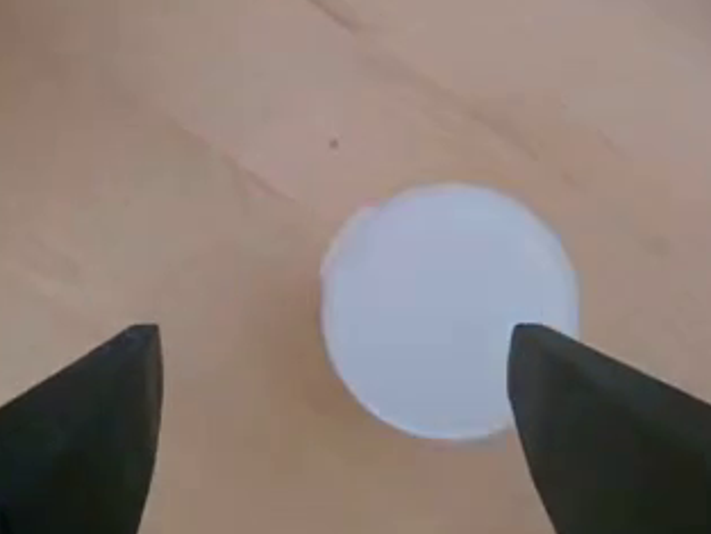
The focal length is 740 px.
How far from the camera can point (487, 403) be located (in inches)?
5.10

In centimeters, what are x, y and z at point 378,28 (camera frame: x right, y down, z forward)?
(0.6, -6.4, 19.9)

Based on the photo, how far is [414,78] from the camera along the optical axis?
0.200 metres

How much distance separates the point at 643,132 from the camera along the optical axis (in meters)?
0.205

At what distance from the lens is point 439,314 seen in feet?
0.425

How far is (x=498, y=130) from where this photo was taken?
202mm

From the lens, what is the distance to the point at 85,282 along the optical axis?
19.1 cm

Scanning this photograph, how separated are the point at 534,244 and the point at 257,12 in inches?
4.26

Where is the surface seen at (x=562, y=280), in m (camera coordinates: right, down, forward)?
(0.035, 0.002, 0.132)

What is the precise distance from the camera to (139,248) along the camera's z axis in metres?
0.193

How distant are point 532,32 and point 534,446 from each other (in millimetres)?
133

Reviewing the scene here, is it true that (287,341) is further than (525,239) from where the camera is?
Yes

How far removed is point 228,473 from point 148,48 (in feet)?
0.379

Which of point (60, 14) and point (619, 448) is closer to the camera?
point (619, 448)

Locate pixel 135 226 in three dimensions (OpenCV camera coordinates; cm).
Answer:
(-5.9, -1.1, 19.3)

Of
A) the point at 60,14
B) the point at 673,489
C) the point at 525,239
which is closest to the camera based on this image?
the point at 673,489

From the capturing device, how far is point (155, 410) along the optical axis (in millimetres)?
98

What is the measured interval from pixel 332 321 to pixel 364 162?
0.079 meters

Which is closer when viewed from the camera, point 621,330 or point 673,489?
point 673,489

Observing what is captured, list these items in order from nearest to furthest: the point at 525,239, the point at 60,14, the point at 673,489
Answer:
1. the point at 673,489
2. the point at 525,239
3. the point at 60,14

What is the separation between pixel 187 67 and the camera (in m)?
0.195

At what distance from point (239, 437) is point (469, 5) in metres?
0.130

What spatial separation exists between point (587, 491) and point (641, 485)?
0.012 meters
